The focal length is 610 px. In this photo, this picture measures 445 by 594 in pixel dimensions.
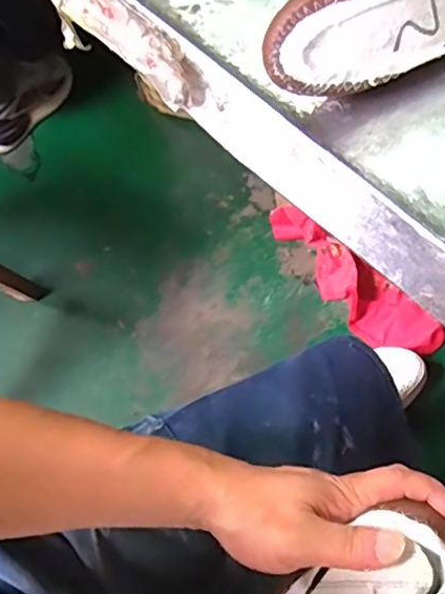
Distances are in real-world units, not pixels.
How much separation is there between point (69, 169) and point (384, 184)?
1.034m

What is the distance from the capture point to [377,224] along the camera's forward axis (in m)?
0.409

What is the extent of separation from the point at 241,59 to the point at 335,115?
9.6 centimetres

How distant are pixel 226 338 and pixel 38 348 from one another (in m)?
0.343

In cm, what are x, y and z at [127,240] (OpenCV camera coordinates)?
(-18.2, -10.9, 120.4)

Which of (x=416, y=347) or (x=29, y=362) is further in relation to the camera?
(x=29, y=362)

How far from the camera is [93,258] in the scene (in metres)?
1.196

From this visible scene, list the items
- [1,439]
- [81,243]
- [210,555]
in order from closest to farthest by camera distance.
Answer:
[1,439] < [210,555] < [81,243]

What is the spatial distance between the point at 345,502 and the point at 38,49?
1423 mm

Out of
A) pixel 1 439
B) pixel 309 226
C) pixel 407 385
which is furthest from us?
pixel 309 226

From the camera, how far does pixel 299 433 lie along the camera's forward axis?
50.9 centimetres

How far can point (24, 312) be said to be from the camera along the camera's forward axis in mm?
1168

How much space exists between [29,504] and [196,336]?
0.752 m

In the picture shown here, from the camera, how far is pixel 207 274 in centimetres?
114.6

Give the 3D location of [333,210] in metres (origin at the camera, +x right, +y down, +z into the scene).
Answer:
(0.079, -0.061, 0.431)

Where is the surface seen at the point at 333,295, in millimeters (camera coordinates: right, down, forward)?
(198, -1, 1081)

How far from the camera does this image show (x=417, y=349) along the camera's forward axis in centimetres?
102.0

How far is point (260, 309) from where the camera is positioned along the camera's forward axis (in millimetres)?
1108

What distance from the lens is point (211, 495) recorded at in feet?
1.157

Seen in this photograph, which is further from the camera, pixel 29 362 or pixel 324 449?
pixel 29 362

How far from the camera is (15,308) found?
3.855 feet

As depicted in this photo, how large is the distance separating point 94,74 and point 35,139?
0.610 ft
